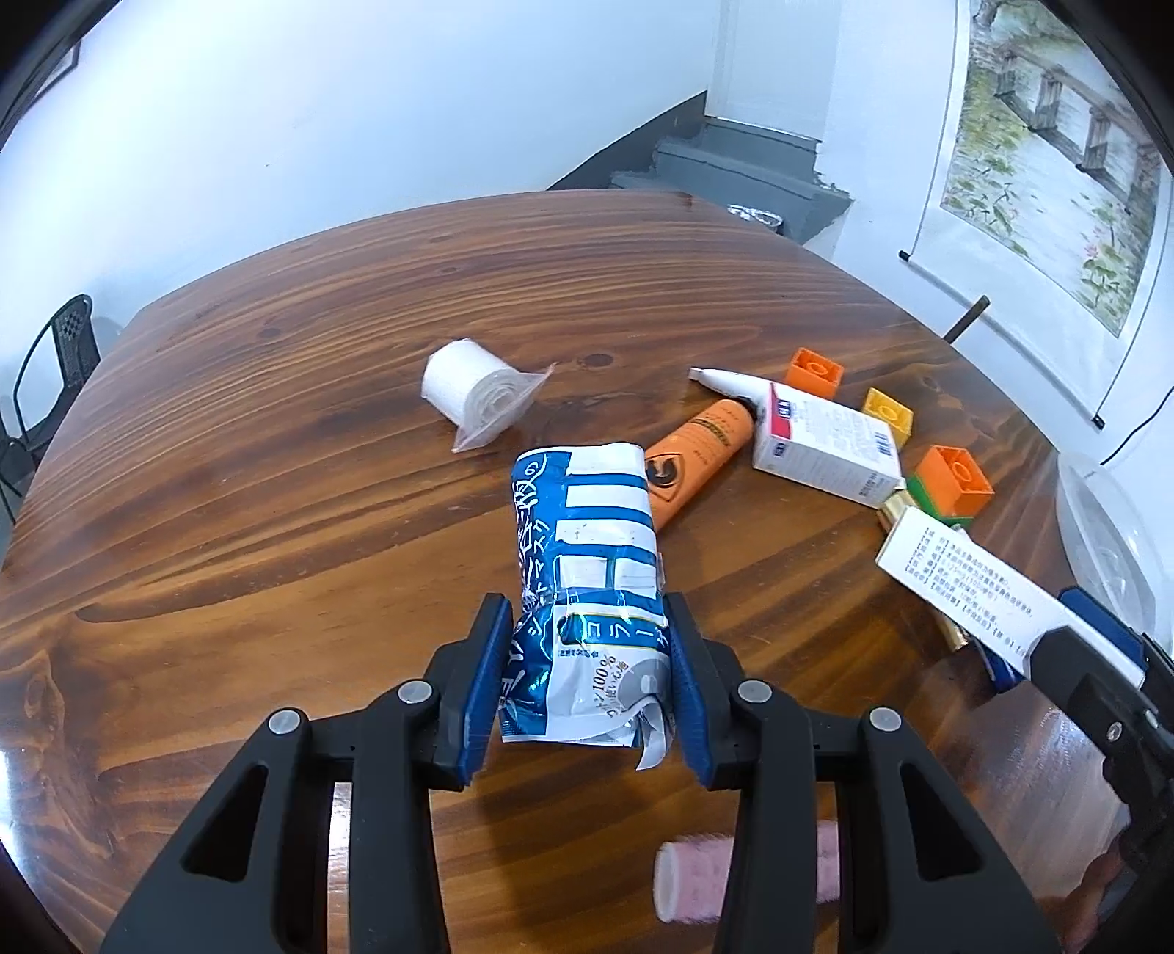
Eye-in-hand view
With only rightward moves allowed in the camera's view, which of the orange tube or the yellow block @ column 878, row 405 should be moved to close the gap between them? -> the orange tube
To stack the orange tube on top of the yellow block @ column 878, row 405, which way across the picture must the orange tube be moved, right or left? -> right
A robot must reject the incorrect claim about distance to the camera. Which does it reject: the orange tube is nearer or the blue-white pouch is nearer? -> the orange tube is nearer
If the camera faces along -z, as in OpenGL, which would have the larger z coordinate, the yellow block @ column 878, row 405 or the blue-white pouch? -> the blue-white pouch
